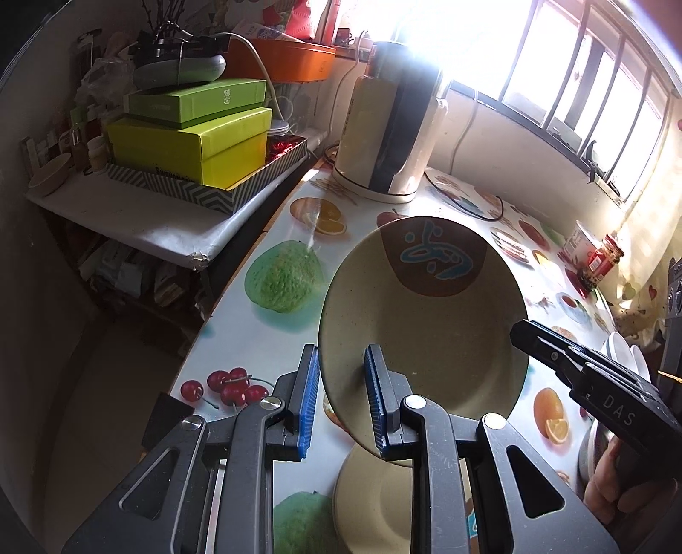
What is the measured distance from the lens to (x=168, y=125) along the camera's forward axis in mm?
228

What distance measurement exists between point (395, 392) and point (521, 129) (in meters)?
0.68

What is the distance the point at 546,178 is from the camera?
1.572 ft

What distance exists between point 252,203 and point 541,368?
425mm

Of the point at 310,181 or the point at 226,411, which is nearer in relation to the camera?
the point at 226,411

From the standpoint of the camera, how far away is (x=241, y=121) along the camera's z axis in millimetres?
272

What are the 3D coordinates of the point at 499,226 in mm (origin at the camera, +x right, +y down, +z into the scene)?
(310, -115, 430)

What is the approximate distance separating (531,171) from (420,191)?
370 mm

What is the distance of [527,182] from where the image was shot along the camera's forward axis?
50.7 cm

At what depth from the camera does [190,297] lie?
19.05 inches

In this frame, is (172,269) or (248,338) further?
(172,269)

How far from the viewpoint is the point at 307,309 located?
0.759 feet

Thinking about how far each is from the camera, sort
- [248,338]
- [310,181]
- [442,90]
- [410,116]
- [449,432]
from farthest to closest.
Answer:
[310,181] → [442,90] → [410,116] → [248,338] → [449,432]

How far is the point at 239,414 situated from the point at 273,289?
0.17m

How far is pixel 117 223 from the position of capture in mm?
253

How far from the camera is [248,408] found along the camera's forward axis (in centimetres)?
7.4

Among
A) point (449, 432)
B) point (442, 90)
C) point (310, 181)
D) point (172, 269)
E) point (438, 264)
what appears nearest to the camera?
point (449, 432)

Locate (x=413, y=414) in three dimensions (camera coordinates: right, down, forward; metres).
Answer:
(0.023, 0.040, 0.073)

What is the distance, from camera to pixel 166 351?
74.4 centimetres

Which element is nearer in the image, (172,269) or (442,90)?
(442,90)

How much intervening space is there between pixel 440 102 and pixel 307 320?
324 mm

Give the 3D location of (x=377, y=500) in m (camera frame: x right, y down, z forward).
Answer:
(0.027, 0.148, 0.136)

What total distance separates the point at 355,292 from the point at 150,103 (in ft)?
1.21
